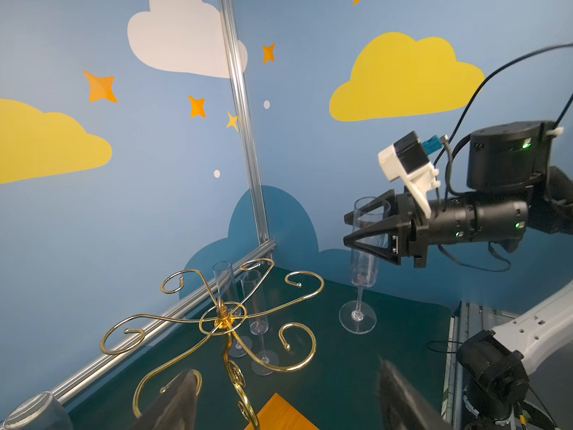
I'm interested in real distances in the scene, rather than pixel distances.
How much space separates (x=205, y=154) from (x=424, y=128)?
25.12 inches

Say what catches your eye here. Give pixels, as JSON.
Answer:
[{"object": "wine glass", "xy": [363, 260]}]

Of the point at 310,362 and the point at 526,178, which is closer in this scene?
the point at 526,178

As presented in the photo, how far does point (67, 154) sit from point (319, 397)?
717mm

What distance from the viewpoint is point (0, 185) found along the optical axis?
0.439 meters

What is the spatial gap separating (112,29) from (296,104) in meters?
0.482

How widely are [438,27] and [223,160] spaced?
659 mm

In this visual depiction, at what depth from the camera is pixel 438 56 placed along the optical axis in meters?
0.587

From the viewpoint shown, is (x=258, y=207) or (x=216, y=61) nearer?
(x=216, y=61)

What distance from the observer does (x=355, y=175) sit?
0.772m

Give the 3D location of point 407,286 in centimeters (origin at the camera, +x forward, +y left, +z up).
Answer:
(78.9, -40.1, -22.6)

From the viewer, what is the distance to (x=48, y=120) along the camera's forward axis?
1.611 feet

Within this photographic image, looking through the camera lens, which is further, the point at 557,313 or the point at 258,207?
the point at 258,207

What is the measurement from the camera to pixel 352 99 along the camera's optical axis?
71.2 centimetres

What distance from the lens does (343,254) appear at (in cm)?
88.7

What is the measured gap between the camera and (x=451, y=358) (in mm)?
541

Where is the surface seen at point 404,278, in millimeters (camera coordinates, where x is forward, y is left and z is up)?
(787, -389, -198)

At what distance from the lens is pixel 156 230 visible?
0.678 metres
